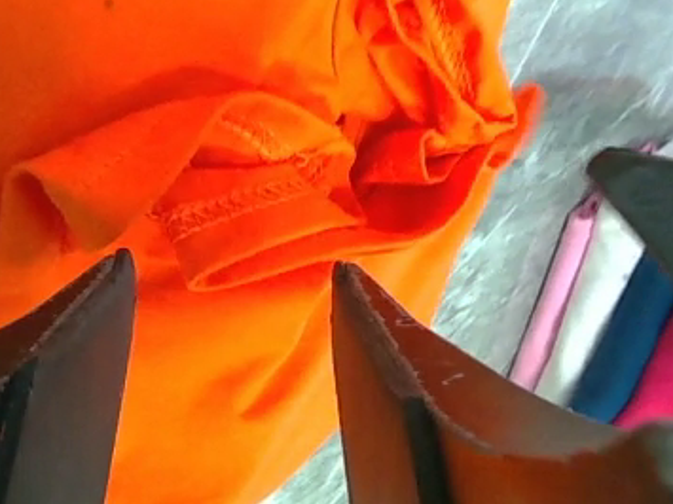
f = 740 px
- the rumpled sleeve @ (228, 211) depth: 18.5 cm
